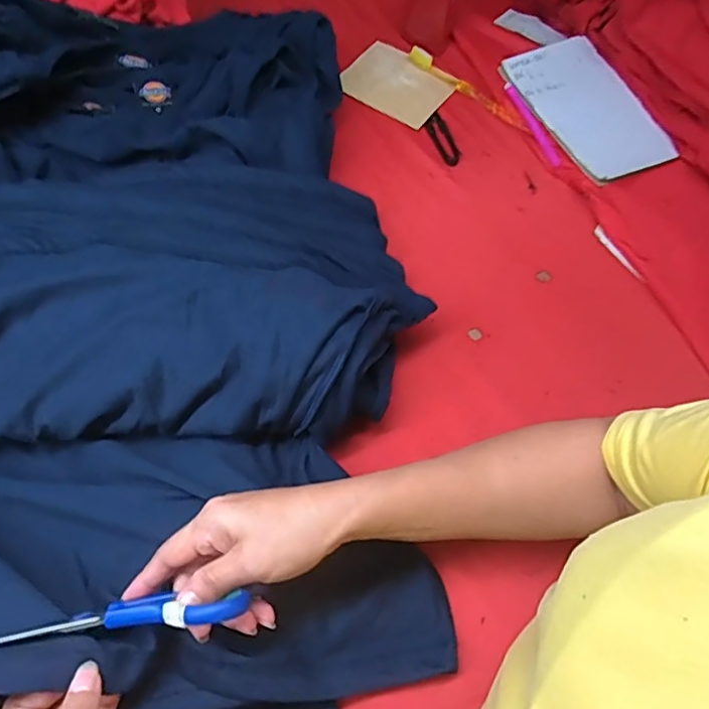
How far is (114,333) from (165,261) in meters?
0.070

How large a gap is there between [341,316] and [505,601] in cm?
24.9

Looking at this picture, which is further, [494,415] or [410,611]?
[494,415]

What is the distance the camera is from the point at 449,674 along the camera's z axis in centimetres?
41.0

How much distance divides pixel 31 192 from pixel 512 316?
0.436 meters

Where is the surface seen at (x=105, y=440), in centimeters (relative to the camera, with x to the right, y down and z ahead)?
(-18.8, 6.5, 43.2)

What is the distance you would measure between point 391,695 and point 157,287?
0.338 metres

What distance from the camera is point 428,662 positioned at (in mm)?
411

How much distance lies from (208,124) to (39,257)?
19.2 cm

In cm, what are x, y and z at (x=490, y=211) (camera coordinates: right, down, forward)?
(14.7, -15.3, 61.2)

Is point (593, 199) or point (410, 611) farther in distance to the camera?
point (593, 199)

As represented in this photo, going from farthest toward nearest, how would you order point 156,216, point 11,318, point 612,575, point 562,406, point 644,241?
point 644,241 → point 562,406 → point 156,216 → point 11,318 → point 612,575

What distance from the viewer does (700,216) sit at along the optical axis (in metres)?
0.593

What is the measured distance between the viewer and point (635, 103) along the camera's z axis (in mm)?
662

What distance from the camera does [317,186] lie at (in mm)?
528

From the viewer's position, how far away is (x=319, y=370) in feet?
1.364

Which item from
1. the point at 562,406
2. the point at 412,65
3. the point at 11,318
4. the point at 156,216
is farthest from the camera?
the point at 412,65

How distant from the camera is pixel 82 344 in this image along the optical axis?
0.404m

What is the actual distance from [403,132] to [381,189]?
0.095m

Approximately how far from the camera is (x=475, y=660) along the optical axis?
0.416m

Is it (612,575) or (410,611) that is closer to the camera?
(612,575)

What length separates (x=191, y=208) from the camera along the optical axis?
1.555 feet

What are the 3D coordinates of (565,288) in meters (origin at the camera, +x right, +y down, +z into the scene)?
(0.209, -0.066, 0.565)
